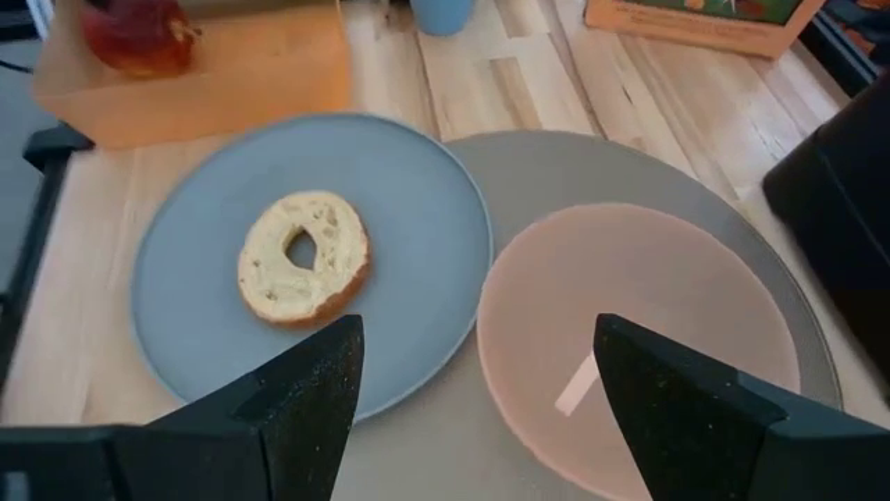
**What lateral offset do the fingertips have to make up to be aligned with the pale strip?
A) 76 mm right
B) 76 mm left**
A

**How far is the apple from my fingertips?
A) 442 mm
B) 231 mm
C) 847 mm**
A

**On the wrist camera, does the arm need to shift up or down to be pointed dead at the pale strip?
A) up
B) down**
B

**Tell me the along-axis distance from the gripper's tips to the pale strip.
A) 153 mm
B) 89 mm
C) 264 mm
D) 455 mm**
A

